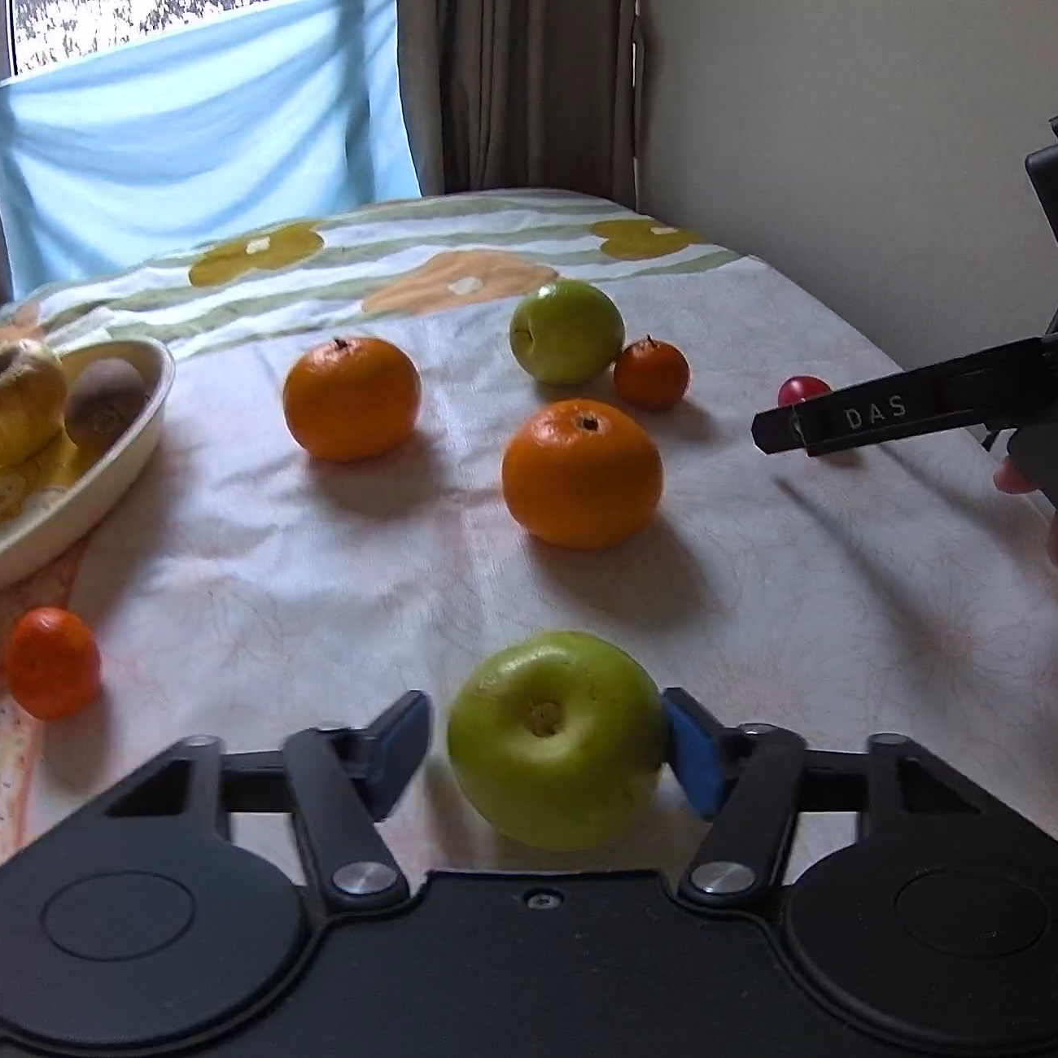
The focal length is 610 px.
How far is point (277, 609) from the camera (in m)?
0.197
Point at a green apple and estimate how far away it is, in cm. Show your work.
Pixel: (558, 721)
Endpoints: (457, 780), (661, 705)
Span in the image = sqrt((661 - 457)^2 + (780 - 705)^2) = 217 px
Actual span ≈ 4.6 cm
Depth = focal length * actual span / span in the image = 610 * 4.6 / 217 = 12.9 cm
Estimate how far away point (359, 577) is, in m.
0.208
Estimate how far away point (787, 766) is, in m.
0.087
